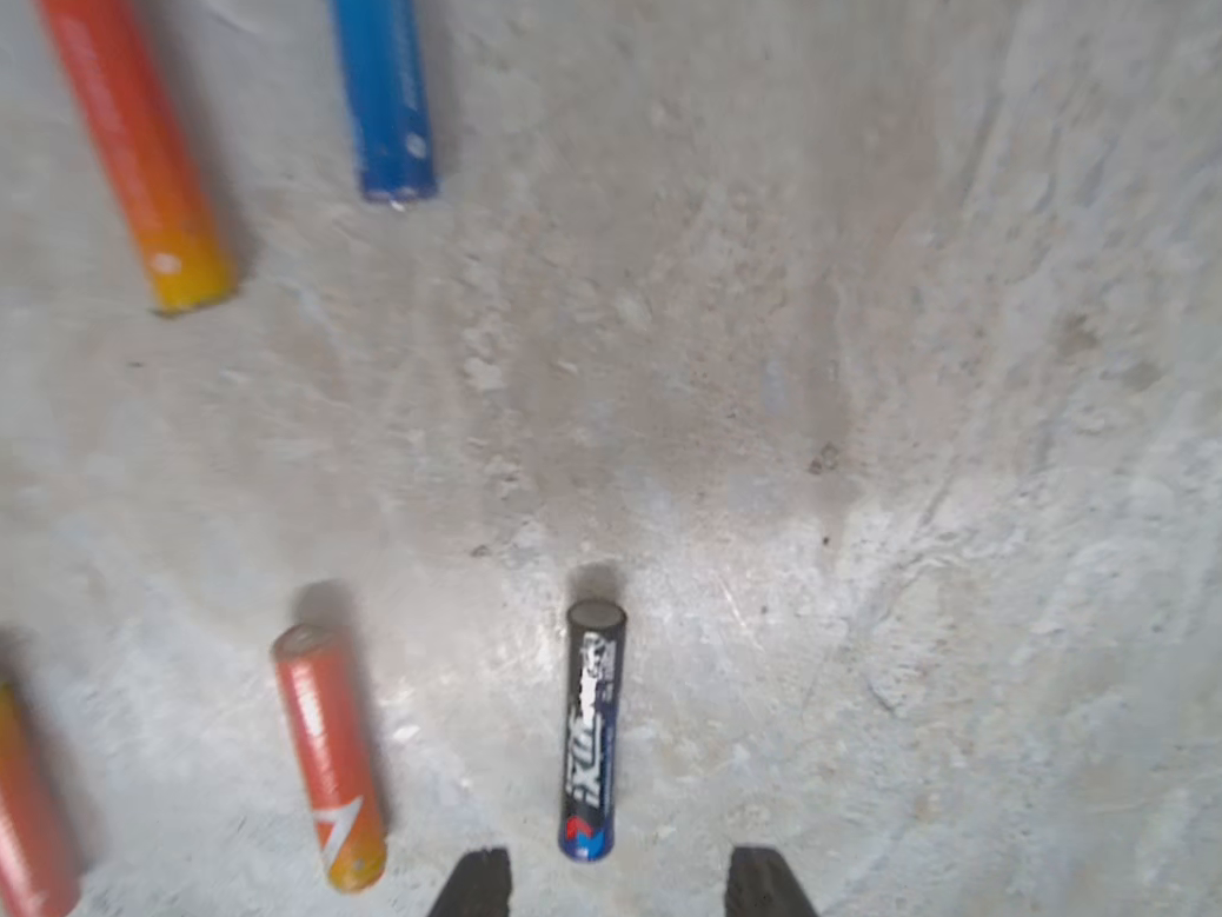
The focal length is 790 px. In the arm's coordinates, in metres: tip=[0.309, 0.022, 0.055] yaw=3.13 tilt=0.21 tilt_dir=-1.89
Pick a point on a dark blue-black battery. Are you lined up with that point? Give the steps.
Dark blue-black battery: at (593, 622)
Where the gripper would land: (607, 695)
Offset right in the image ≈ -0.002 m
Offset up in the image ≈ 0.012 m
Image right, in the arm's axes = (cos(yaw), sin(yaw)) = (cos(3.13), sin(3.13)) = (-1.000, 0.012)
Image up, in the arm's axes = (-sin(yaw), cos(yaw)) = (-0.012, -1.000)
Move = offset right × image right + offset up × image up = -0.002 × (-1.000, 0.012) + 0.012 × (-0.012, -1.000) = (0.002, -0.012) m
Target = tip + move = (0.309, 0.022) + (0.002, -0.012) = (0.311, 0.010) m
Length of the move = √(0.002² + (-0.012)²) = 0.012 m
Lined up (within 0.02 m)? 0.012 < 0.02, so yes
